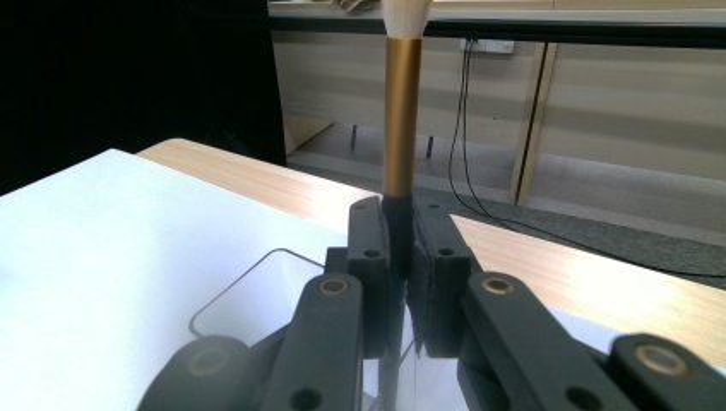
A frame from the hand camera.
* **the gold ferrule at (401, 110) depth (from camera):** 7.8cm
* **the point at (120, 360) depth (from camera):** 26.7cm
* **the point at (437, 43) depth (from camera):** 129.7cm
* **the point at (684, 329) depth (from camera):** 27.5cm
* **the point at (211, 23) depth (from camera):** 127.4cm
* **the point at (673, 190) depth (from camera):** 146.1cm
